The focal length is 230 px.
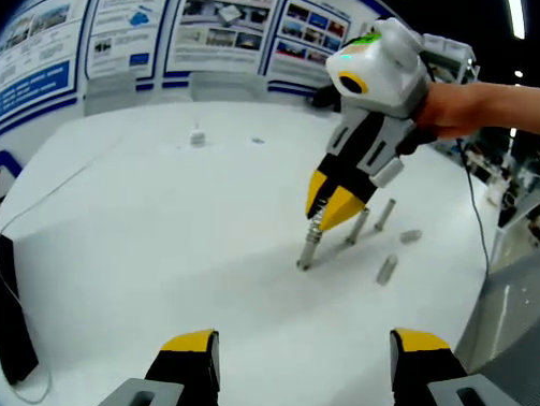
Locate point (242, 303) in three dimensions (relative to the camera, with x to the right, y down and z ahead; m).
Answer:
(-0.029, 0.096, 0.205)

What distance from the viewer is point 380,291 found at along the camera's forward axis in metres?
0.237

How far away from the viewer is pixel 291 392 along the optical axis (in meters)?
0.136

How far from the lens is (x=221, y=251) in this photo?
0.844ft

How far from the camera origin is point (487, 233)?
442 mm

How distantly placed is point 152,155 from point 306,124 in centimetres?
63.5

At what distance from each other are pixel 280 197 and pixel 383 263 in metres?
0.194

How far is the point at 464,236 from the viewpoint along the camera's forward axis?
392mm

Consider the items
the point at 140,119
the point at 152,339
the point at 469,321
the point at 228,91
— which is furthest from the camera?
the point at 228,91

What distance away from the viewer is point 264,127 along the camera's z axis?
721 millimetres

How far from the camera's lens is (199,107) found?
0.868m

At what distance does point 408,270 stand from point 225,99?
3.596 ft

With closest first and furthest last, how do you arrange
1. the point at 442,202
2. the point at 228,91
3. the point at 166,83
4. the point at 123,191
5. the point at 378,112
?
the point at 378,112 → the point at 123,191 → the point at 442,202 → the point at 228,91 → the point at 166,83

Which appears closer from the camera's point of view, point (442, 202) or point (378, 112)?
point (378, 112)

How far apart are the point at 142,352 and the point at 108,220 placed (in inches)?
7.69

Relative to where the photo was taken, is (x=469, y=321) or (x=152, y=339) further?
(x=469, y=321)

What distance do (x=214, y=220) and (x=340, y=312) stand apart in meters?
0.196

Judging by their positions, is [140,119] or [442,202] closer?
[442,202]

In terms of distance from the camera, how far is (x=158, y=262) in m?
0.227

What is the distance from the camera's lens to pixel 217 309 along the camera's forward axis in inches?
7.68

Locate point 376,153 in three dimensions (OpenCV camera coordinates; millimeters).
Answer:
(90, -45, 178)

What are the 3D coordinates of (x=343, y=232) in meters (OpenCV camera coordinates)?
(0.108, 0.043, 0.325)

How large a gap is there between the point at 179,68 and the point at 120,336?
85.27 inches
